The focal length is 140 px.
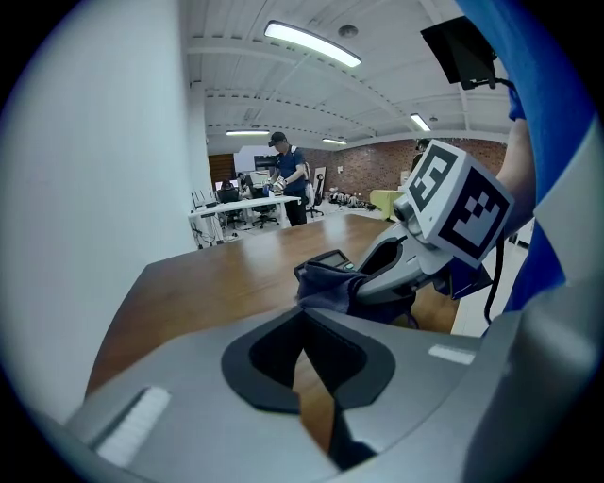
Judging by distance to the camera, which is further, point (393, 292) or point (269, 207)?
point (269, 207)

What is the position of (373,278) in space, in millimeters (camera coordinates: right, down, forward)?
(80, 43, 146)

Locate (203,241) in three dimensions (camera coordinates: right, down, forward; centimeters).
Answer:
(-102.9, 2.3, 132.9)

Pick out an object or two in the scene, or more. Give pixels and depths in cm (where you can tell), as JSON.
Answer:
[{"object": "calculator", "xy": [332, 259]}, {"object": "cloth", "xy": [327, 284], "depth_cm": 17.5}, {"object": "person", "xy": [286, 178], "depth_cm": 179.5}]

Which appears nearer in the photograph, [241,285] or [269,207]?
[241,285]

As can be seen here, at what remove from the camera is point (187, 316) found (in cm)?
20.8

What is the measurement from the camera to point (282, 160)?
1.764m

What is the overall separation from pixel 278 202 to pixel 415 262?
1685 millimetres

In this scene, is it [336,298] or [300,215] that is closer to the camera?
[336,298]

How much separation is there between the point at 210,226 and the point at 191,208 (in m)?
0.299

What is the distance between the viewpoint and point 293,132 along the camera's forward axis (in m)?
3.922

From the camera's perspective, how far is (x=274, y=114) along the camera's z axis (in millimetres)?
2899

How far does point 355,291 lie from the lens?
6.27 inches

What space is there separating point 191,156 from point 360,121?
4.334m

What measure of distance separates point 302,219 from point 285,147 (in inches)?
40.44

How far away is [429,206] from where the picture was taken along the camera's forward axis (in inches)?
3.18

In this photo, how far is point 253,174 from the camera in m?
2.621

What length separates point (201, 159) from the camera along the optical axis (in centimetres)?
166.4
